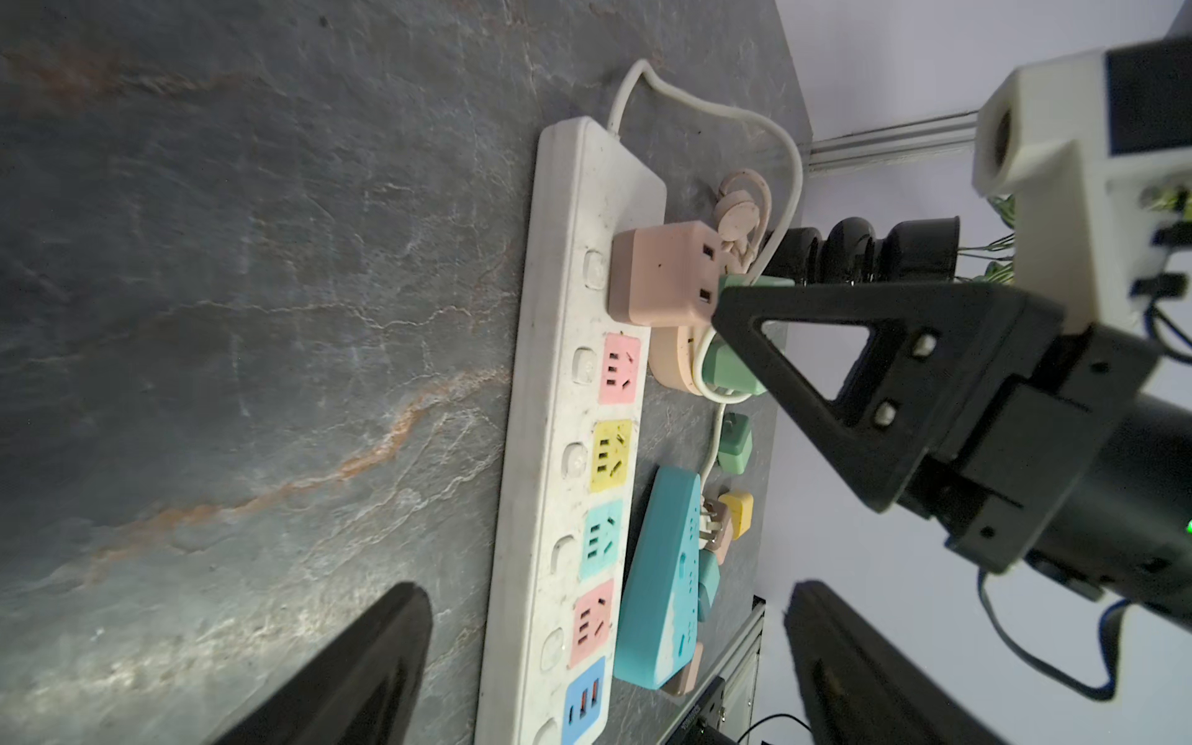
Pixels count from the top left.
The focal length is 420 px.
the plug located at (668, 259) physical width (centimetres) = 5.0
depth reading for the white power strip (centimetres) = 18.9
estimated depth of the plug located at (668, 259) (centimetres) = 18.0
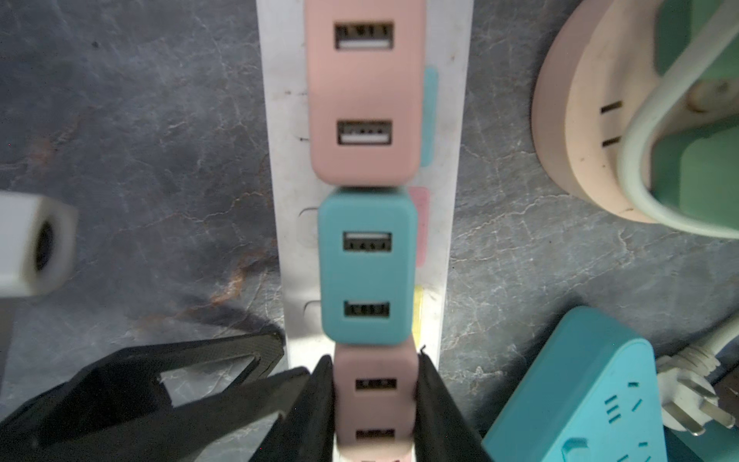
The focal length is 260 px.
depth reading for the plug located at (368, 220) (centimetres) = 6.5
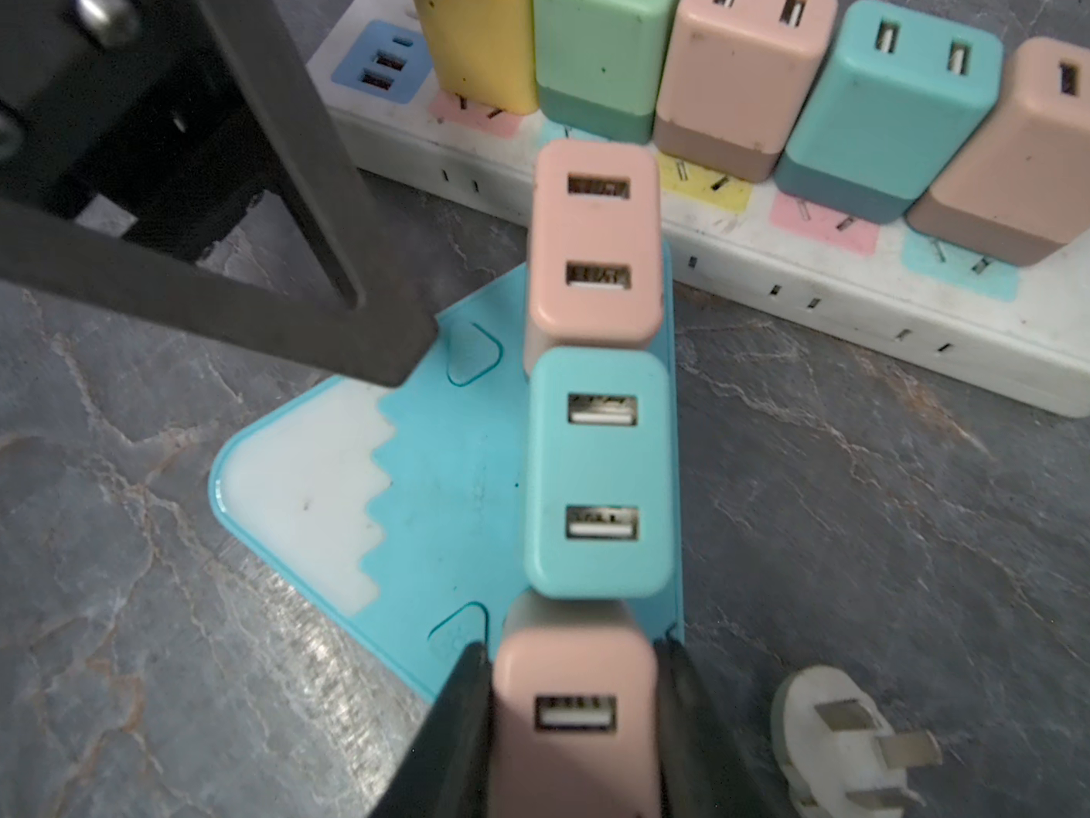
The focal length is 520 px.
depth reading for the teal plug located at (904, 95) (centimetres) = 13.4
